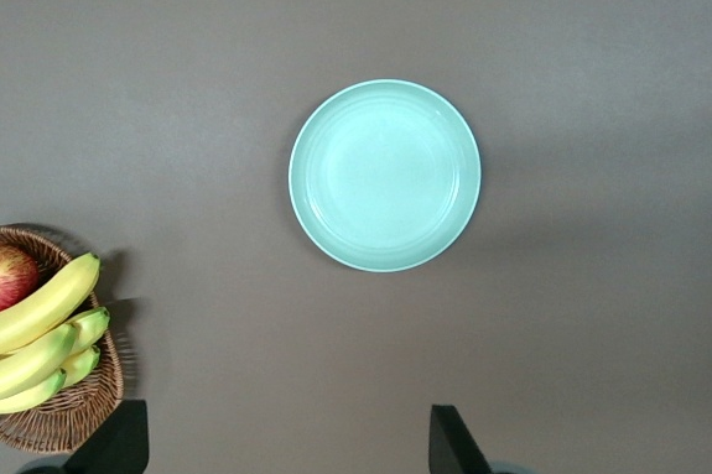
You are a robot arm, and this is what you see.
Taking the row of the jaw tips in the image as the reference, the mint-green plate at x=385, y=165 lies above it.
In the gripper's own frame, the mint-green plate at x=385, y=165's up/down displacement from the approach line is 0.122 m up.
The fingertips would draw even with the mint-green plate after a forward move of 0.361 m.
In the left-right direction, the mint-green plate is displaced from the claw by 0.080 m to the right.
